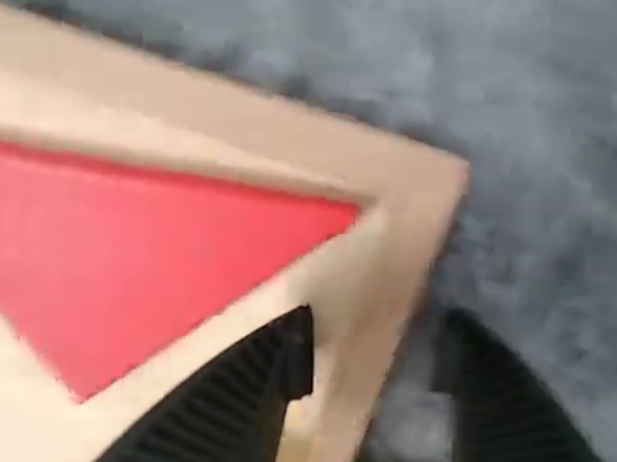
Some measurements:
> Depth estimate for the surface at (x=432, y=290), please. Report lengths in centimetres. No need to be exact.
The surface at (x=432, y=290) sits about 12 centimetres away.
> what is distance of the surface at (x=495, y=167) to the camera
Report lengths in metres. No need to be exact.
It's about 0.11 metres away.
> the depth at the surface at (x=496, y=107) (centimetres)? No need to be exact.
11 centimetres from the camera.
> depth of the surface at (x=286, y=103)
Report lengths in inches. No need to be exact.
Approximately 4 inches.
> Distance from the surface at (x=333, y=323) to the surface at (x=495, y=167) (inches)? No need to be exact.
They're about 2 inches apart.
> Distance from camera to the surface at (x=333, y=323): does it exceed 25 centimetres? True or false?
false
